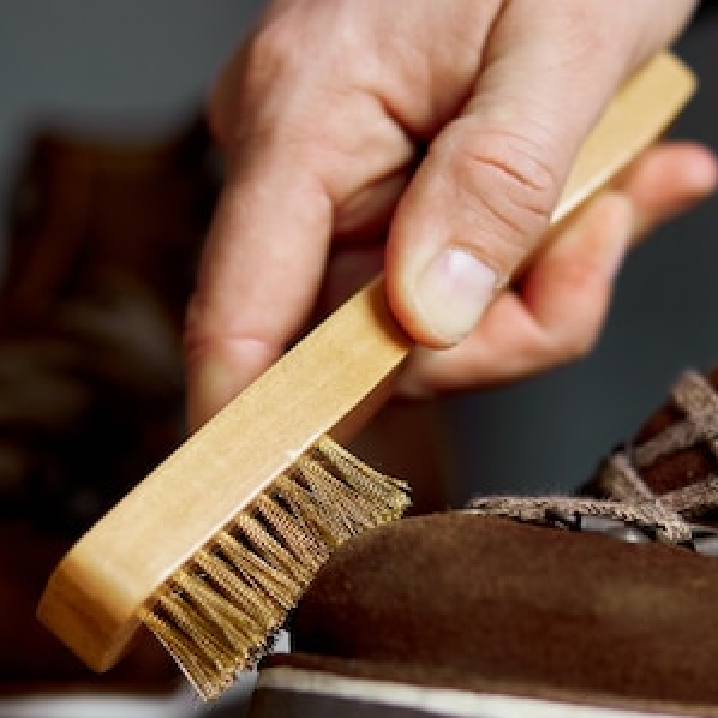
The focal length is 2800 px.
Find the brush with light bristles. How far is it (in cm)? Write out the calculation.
Pixel: (279, 471)
Edge pixels: (92, 663), (678, 63)
Span in the image = sqrt((678 - 92)^2 + (663 - 63)^2) = 839 px
Physical span ≈ 14.5 cm
Distance from the camera = focal length * physical span / span in the image = 2800 * 14.5 / 839 = 48.4 cm
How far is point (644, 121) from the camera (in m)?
0.57
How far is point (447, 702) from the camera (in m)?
0.44
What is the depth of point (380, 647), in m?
0.45
